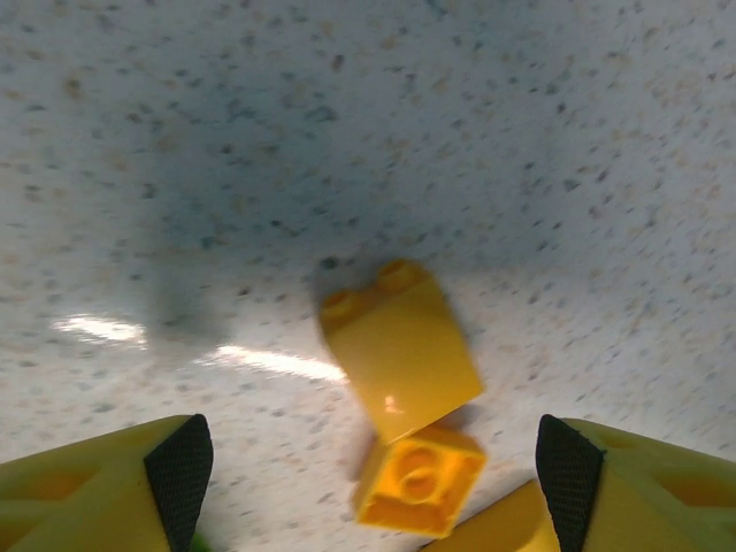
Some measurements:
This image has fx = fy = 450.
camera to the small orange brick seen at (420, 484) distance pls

13.7 centimeters.

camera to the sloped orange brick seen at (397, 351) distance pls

11.2 centimeters.

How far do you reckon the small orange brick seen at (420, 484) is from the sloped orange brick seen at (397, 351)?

5.2 centimeters.

